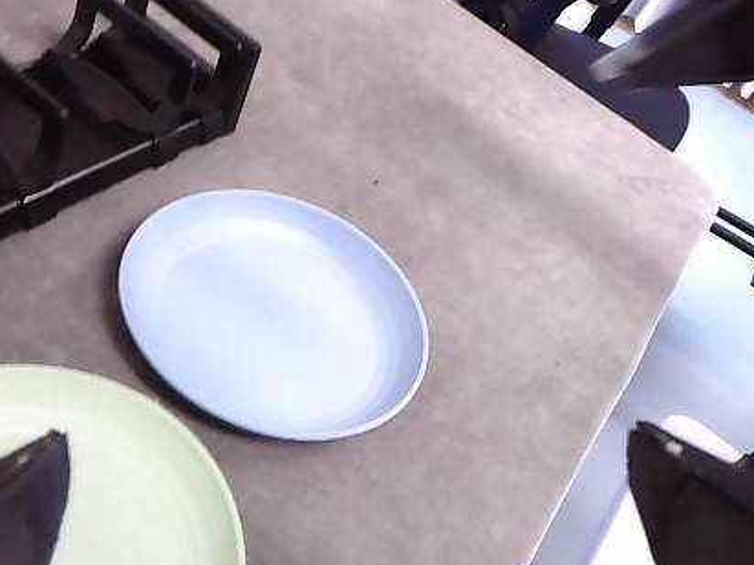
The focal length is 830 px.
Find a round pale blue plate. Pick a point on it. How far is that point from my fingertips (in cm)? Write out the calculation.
Where the fingertips would meet: at (350, 453), depth ≈ 13.3 cm
Round pale blue plate: at (266, 308), depth ≈ 53.8 cm
Forward = object depth - fingertip depth = 53.8 - 13.3 = 40.5 cm
Right of the fingertips ≈ -5.5 cm
Down from the fingertips ≈ -1.3 cm
Total distance = sqrt(forward^2 + right^2 + down^2) = sqrt(40.5^2 + (-5.5)^2 + (-1.3)^2) = 40.9 cm
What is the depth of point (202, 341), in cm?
50.0
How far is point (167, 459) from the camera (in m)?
0.420
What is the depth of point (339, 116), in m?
0.725
